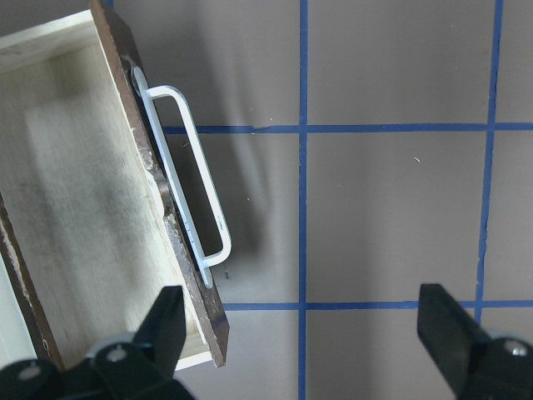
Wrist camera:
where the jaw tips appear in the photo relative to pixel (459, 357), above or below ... above
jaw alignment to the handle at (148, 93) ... 12.3 cm left and 9.0 cm up
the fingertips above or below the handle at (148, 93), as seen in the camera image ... below
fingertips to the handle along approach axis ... 19.4 cm
